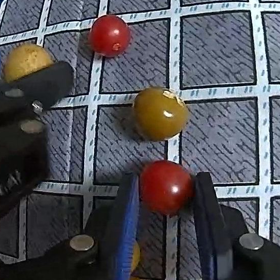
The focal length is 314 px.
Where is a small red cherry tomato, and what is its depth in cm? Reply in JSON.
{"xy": [165, 186], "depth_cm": 11.4}
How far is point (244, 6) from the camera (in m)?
0.14
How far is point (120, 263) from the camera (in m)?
0.07
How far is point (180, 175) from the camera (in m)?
0.12
